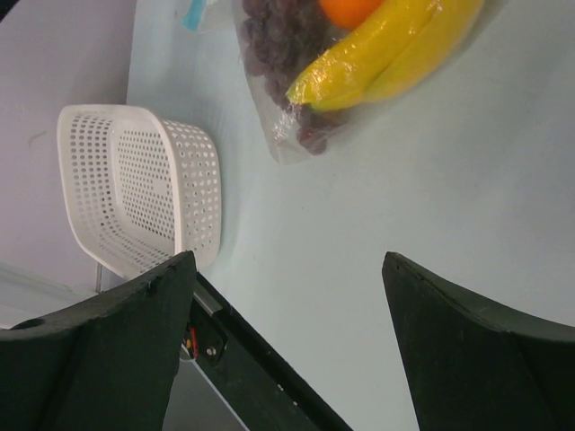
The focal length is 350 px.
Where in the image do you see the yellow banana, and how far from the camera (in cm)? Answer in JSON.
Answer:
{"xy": [386, 45], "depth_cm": 23.5}

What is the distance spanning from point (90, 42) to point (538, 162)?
2.056ft

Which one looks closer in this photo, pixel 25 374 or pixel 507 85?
pixel 25 374

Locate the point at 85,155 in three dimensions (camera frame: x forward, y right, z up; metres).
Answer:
(0.617, -0.365, 0.110)

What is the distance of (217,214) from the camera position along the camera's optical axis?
463 millimetres

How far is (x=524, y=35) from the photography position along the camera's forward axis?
23.8 centimetres

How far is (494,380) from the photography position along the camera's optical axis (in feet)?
0.226

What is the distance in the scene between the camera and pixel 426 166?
0.295m

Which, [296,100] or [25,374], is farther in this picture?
[296,100]

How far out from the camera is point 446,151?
0.928ft

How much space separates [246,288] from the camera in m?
0.479

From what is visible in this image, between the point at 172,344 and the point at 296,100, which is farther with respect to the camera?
the point at 296,100

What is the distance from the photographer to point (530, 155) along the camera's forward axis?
0.811ft

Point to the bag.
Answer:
(296, 135)

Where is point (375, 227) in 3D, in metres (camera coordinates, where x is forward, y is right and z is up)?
(0.336, 0.080, -0.009)

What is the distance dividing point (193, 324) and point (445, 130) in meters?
0.471

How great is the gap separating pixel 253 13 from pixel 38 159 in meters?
0.487

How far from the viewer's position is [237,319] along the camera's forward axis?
51.0 centimetres

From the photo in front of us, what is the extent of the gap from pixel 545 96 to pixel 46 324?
0.297m
